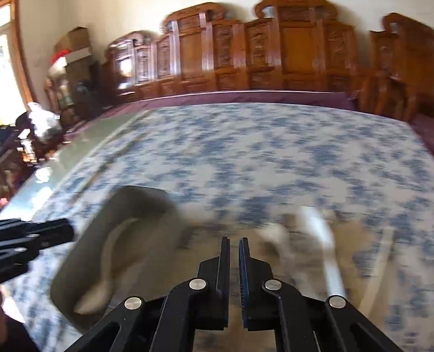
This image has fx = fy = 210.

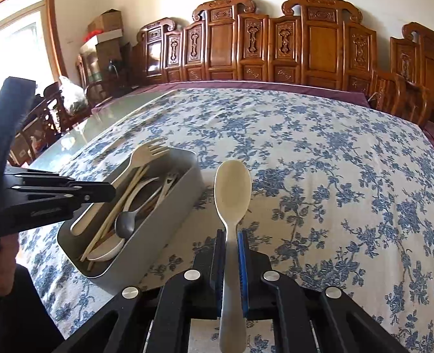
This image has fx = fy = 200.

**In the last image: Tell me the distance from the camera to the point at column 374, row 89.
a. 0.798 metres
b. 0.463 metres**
a

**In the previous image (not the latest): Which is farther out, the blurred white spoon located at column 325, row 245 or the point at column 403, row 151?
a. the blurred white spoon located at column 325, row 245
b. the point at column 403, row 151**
b

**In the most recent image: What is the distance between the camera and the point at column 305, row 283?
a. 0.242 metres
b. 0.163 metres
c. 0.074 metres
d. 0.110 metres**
b

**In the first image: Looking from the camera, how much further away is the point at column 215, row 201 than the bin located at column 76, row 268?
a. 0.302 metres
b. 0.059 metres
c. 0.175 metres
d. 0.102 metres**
d

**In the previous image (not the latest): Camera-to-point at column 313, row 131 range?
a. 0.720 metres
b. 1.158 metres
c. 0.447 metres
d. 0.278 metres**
c

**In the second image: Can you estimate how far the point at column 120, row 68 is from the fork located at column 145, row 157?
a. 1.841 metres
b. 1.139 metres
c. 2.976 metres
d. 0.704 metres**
a

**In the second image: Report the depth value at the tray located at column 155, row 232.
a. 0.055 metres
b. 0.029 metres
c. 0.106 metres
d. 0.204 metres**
d

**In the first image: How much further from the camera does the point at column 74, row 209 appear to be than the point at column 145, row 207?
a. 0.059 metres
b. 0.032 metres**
a

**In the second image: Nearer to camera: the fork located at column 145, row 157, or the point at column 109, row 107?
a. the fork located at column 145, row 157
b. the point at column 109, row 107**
a

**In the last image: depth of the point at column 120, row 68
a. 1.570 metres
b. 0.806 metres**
a

